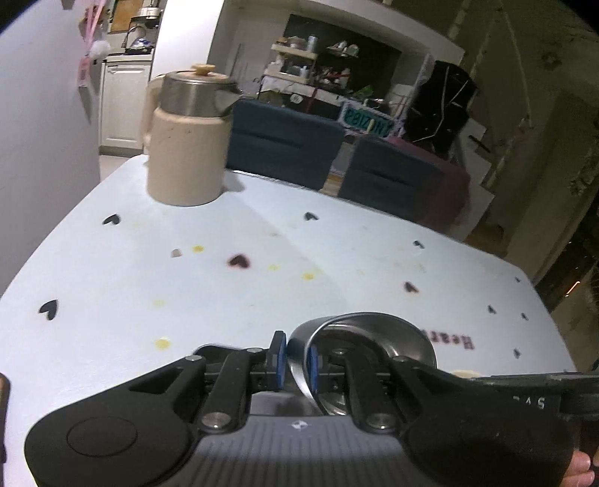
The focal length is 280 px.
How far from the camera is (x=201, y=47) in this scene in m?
1.340

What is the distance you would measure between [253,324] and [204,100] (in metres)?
0.316

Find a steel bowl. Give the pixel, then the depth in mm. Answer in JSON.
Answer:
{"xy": [378, 336], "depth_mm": 189}

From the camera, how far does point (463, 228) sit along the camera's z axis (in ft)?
7.590

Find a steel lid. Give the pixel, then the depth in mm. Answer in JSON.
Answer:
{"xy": [192, 78], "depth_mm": 308}

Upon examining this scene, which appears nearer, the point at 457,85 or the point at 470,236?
the point at 457,85

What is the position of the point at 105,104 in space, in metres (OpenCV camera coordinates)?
(-1.572, -1.376, 1.546)

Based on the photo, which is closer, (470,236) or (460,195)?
(460,195)

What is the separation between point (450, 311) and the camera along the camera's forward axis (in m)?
0.446

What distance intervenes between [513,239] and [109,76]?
4.173m

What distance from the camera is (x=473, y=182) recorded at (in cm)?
196.0

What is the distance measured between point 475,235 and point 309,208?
2.636 metres

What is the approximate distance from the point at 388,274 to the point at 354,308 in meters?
0.124

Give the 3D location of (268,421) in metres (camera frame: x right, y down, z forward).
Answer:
(-0.007, 0.035, 0.060)

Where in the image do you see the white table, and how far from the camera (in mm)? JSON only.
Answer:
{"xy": [149, 285], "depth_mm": 303}

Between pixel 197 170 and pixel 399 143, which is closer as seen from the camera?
pixel 197 170

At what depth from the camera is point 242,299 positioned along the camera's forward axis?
335 millimetres

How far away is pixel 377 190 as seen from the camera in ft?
3.145

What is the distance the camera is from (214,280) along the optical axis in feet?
1.122

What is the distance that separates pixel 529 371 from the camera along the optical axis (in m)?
0.392
